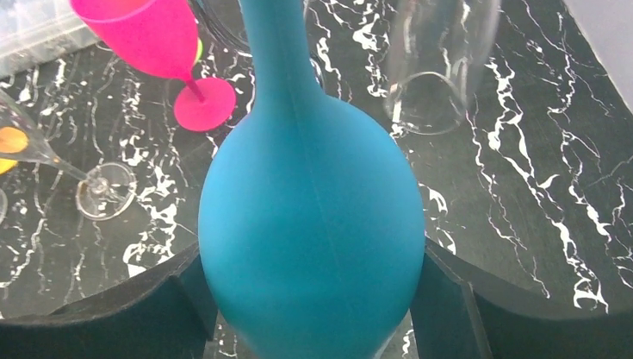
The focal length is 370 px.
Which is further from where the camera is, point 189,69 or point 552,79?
point 552,79

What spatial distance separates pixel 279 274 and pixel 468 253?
29.9 cm

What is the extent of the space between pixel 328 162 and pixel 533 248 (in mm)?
330

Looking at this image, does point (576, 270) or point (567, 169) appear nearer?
point (576, 270)

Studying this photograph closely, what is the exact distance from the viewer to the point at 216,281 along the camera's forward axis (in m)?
0.099

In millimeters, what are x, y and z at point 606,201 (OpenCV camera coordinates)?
(274, 21, 345)

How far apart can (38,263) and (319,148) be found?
0.440 metres

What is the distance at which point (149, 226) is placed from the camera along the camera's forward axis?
393mm

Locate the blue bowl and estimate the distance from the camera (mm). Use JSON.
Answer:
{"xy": [313, 240], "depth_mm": 84}

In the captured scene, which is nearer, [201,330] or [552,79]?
[201,330]

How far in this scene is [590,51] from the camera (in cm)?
41.2

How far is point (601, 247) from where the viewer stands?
0.330 meters

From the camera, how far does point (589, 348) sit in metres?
0.046

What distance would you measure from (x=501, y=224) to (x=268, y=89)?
1.103 feet

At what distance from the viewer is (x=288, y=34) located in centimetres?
6.6

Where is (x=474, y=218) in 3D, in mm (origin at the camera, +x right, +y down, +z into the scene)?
(152, 38, 354)

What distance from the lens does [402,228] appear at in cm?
9.4

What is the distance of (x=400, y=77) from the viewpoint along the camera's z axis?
426mm
